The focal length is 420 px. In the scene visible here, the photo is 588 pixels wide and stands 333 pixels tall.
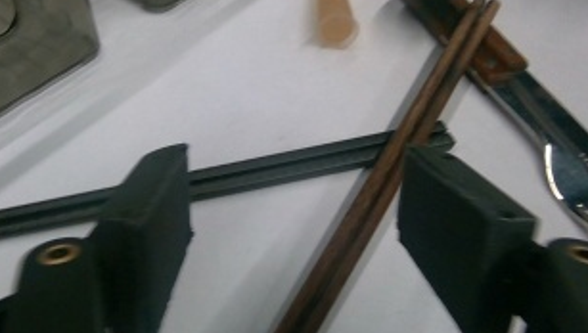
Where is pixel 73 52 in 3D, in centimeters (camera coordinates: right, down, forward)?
(-9.8, -5.1, 17.5)

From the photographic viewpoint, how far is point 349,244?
147 mm

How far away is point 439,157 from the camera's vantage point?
91 millimetres

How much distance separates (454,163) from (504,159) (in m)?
0.111

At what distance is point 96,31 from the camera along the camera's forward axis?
182 mm

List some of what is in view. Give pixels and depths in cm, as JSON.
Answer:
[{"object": "brown chopsticks", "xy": [368, 203], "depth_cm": 15.5}, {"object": "black chopsticks", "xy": [274, 169], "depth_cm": 16.1}]

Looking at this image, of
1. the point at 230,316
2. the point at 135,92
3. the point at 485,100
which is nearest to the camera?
the point at 230,316

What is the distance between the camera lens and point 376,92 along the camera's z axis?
200 mm

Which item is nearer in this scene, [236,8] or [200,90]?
[200,90]

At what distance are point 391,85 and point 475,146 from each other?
1.86 inches

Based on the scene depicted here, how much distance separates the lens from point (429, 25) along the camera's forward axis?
0.232 metres

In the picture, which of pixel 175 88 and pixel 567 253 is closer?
pixel 567 253

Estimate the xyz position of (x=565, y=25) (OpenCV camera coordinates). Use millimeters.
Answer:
(164, -85, 261)

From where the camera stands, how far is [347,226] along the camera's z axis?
0.487ft

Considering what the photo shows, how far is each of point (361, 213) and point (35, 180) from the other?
12.0 centimetres

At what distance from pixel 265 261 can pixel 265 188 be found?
0.029 meters

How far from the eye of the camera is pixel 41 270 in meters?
0.059

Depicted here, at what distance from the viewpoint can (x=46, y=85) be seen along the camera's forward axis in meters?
0.172
